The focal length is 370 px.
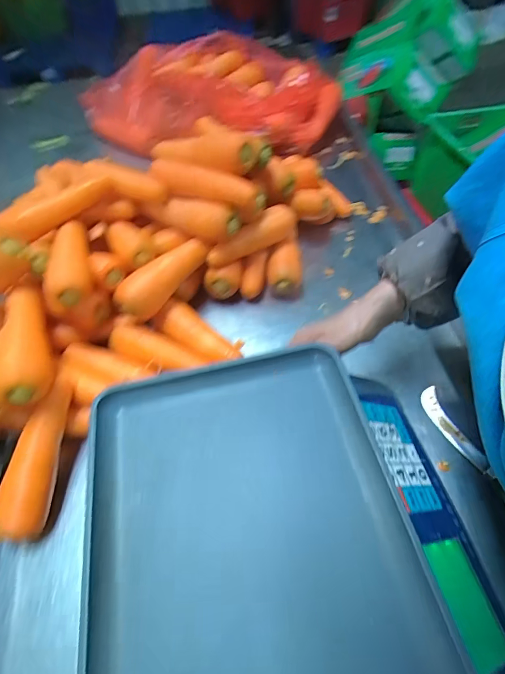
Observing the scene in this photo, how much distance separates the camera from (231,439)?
1.076 feet

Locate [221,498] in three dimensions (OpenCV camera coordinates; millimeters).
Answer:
(-26, 138, 312)

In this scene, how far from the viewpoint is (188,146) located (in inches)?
20.76

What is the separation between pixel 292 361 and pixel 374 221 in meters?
0.434

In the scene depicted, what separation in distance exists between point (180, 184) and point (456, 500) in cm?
53.1

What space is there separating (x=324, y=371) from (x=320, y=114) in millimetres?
685

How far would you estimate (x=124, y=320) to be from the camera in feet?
1.703

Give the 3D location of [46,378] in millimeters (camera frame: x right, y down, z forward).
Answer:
(-224, 45, 397)

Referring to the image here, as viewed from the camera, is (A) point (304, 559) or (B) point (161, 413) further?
(B) point (161, 413)

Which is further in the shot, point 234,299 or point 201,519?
point 234,299

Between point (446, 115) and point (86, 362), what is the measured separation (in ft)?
4.537

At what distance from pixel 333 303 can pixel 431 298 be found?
0.216 m

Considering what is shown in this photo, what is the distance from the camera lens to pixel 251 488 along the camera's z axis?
316 millimetres

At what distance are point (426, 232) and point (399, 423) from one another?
0.207 metres

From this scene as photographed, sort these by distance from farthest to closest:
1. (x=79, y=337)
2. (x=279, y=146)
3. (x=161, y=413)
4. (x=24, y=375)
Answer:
(x=279, y=146) → (x=79, y=337) → (x=24, y=375) → (x=161, y=413)

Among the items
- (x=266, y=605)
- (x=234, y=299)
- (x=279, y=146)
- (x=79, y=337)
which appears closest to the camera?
(x=266, y=605)

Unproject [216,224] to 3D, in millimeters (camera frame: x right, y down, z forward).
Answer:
(-51, -160, 518)

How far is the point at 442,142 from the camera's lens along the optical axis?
4.020 ft

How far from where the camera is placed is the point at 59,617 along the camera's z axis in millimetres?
363

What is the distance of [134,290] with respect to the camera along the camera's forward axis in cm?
49.4

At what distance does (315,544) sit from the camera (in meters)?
0.297

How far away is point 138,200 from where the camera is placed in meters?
0.547

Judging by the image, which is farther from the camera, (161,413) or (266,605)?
(161,413)
